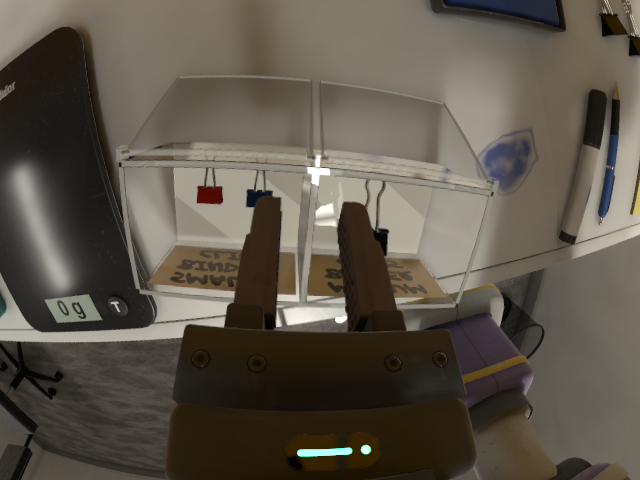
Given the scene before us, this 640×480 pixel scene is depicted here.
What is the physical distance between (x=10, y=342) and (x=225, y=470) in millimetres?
2477

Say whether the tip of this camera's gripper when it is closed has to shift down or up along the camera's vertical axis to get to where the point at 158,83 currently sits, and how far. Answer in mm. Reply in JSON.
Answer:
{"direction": "up", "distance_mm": 81}

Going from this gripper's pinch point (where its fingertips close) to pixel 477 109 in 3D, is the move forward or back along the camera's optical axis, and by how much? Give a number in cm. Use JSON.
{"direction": "forward", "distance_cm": 3.7}

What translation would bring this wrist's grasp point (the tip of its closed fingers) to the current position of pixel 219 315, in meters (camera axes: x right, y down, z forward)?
(-0.073, 0.069, 0.088)

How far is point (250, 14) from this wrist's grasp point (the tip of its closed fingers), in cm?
12.1

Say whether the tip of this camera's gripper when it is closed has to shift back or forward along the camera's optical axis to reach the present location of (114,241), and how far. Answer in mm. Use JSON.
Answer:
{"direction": "forward", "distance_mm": 34}

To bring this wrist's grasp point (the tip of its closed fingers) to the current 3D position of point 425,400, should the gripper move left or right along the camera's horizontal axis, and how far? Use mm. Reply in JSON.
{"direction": "right", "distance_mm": 28}

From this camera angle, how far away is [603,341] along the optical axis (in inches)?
30.11

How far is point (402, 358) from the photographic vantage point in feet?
0.221

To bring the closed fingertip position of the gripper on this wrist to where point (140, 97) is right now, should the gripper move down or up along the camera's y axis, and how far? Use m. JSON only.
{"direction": "up", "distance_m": 0.075}

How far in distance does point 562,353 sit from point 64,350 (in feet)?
8.596

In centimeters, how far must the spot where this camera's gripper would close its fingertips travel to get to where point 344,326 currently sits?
119.3

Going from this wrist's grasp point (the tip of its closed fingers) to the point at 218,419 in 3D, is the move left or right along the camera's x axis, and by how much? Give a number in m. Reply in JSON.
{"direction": "left", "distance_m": 0.016}

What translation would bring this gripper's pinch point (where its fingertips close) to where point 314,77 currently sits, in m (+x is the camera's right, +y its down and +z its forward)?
(0.001, -0.080, 0.024)

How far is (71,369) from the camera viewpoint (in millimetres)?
1293

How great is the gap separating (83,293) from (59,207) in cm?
6.8

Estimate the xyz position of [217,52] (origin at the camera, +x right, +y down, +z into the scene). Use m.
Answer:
(-0.058, -0.106, 0.142)

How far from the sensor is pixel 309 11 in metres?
0.136

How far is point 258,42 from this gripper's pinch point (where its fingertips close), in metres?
0.104

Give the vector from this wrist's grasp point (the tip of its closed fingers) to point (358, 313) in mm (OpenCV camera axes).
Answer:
(16, 34, -40)
